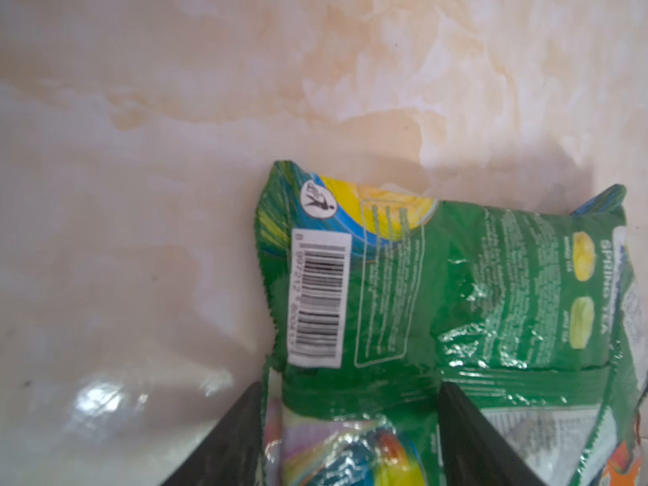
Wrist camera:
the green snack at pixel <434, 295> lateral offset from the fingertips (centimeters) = right by 2.7
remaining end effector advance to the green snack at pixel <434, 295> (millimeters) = 7
